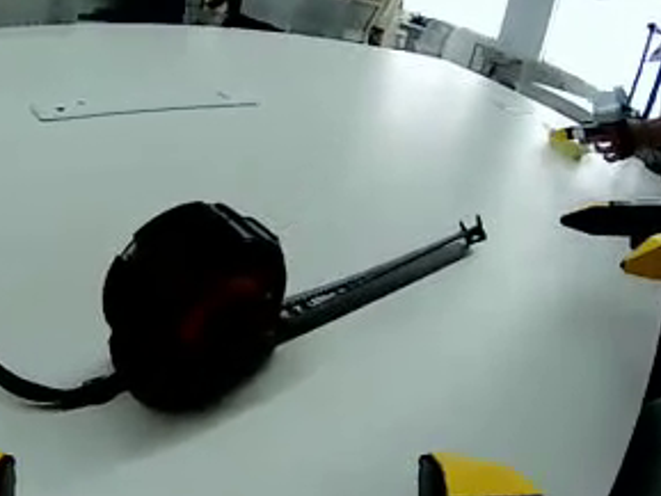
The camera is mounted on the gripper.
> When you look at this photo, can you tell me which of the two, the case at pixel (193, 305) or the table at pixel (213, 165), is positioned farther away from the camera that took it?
table
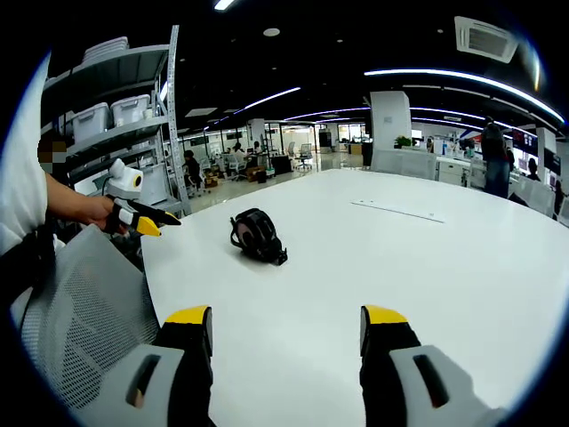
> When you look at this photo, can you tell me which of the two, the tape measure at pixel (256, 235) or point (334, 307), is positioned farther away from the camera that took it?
tape measure at pixel (256, 235)
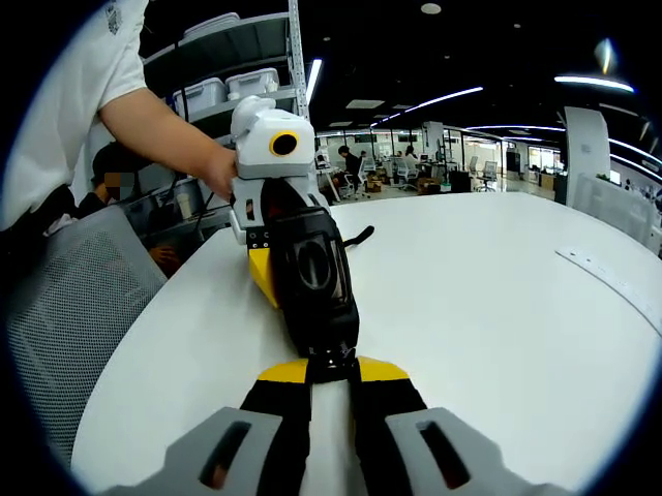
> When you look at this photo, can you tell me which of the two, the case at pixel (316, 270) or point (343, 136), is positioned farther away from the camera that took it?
point (343, 136)
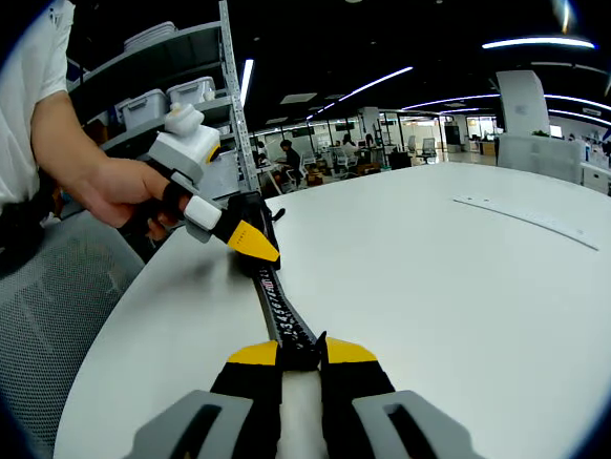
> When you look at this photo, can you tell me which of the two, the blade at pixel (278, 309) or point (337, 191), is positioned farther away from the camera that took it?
point (337, 191)
